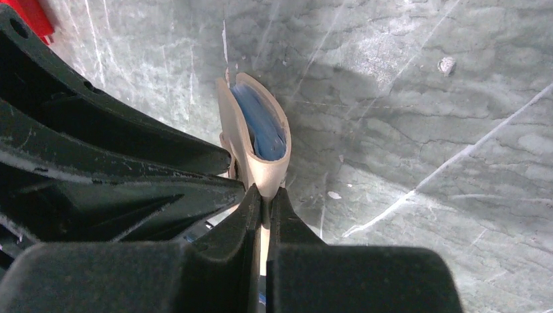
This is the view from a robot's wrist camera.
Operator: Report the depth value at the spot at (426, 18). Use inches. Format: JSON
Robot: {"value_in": 4.0}
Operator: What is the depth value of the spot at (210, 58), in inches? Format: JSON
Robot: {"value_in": 7.2}
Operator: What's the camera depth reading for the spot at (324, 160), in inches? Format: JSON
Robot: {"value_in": 6.5}
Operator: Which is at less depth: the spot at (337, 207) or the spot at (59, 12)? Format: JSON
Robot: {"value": "spot at (337, 207)"}
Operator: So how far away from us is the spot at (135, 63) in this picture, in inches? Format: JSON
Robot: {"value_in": 9.8}
